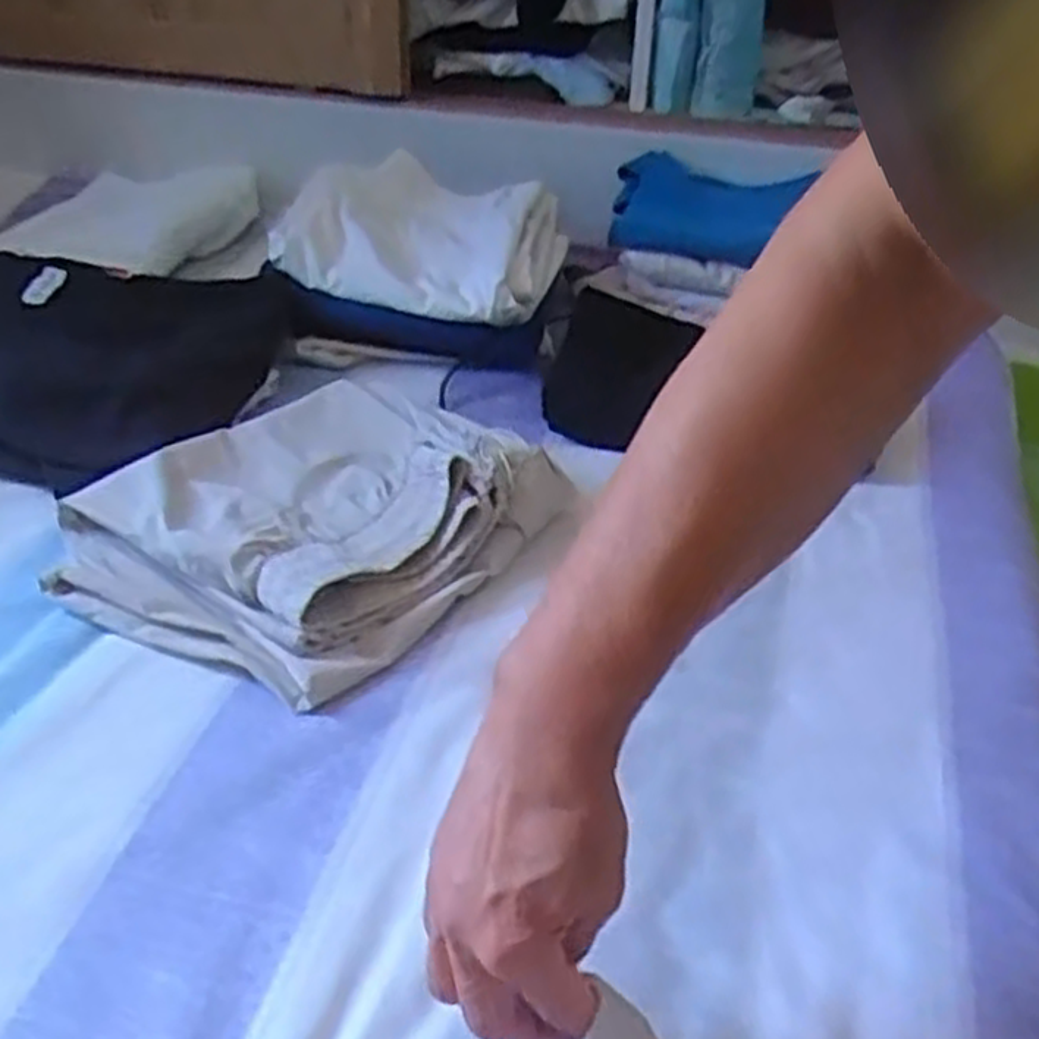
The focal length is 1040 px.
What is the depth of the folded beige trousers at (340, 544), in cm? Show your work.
Opposite edges: (44, 589), (575, 492)
Actual size ≈ 37.5 cm
Size in pixels = √((575 − 44)² + (589 − 492)²) = 540 px
Distance = focal length × actual size / size in pixels = 1040 × 37.5 / 540 = 72.2 cm
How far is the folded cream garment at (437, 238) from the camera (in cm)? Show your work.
Opposite edges: (287, 209), (559, 271)
Actual size ≈ 26.2 cm
Size in pixels = √((559 − 287)² + (271 − 209)²) = 279 px
Distance = focal length × actual size / size in pixels = 1040 × 26.2 / 279 = 97.7 cm
